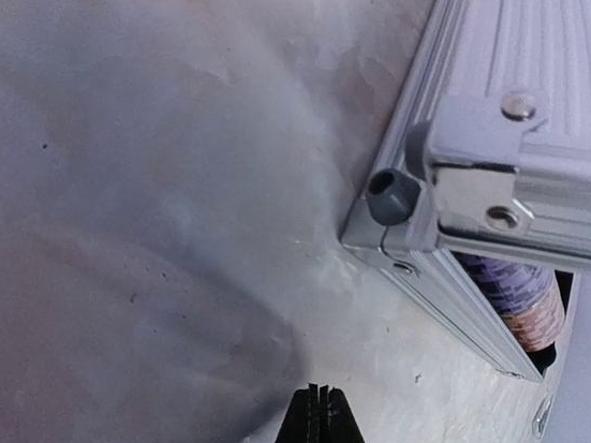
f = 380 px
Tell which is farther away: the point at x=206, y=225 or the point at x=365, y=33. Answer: point at x=365, y=33
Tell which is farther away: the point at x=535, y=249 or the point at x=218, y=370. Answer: point at x=218, y=370
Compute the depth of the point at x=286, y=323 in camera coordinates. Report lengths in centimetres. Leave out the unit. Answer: 9.9
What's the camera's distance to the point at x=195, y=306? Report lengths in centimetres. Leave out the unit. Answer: 8.1
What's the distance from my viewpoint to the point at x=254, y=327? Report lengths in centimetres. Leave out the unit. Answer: 9.2
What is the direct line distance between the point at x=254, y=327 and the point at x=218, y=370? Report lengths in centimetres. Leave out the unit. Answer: 1.4
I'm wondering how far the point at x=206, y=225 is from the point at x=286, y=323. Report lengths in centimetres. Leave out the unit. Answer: 3.5
